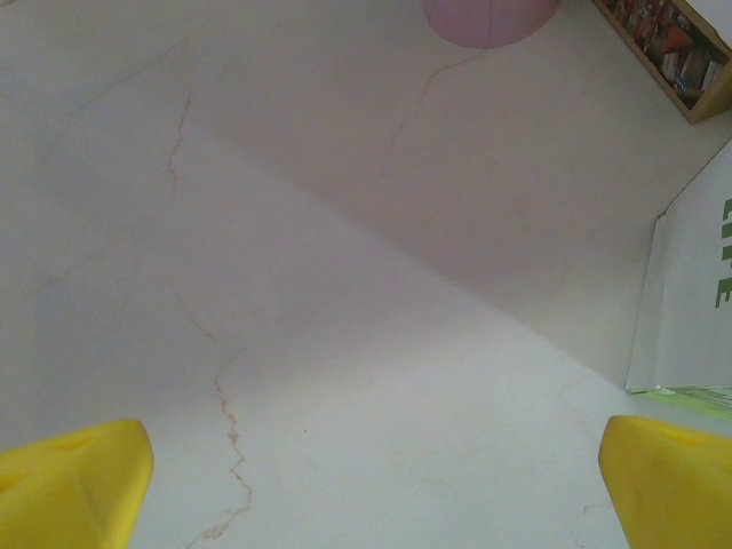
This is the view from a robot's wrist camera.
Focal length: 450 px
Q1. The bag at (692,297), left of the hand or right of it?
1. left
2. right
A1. 2.

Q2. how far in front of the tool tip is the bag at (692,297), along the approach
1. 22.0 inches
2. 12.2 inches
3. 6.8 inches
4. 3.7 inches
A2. 4.

